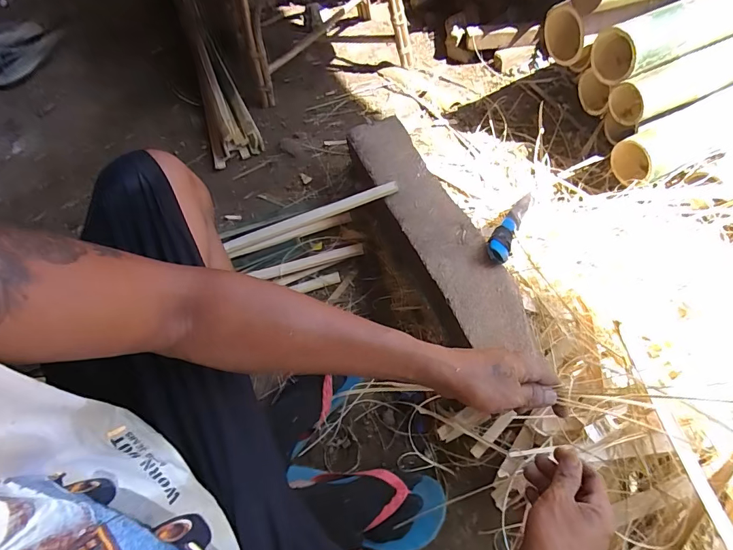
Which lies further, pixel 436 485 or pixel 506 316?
pixel 436 485

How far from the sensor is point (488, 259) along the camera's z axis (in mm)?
599

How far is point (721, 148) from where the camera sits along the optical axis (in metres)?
0.760

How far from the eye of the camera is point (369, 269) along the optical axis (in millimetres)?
779

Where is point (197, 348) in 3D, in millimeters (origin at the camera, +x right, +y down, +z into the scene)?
(-133, 59, 341)

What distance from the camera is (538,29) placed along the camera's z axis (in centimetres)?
109.0

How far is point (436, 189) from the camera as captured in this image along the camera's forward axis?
2.255 feet

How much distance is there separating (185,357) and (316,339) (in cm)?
10.6

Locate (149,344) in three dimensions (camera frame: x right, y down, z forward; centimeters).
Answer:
(-15.7, 5.1, 31.8)

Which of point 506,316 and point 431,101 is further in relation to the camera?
point 431,101

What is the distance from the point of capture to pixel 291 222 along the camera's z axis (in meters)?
0.788

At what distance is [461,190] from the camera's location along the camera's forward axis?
0.873 metres

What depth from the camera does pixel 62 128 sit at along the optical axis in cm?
116.0

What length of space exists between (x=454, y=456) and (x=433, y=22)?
133.1 cm

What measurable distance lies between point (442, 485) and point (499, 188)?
0.605 m

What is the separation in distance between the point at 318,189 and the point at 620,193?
613 mm

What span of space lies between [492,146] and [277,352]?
78.7cm

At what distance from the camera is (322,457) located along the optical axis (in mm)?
679

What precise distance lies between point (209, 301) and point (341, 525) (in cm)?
34.4

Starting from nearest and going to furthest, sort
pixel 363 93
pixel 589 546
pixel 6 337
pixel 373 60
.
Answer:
pixel 6 337 → pixel 589 546 → pixel 363 93 → pixel 373 60

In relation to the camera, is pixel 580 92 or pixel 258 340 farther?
pixel 580 92

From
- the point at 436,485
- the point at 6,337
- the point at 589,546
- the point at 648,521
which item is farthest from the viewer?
the point at 436,485

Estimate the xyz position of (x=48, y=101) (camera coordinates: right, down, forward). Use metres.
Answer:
(-0.877, -0.486, 1.232)
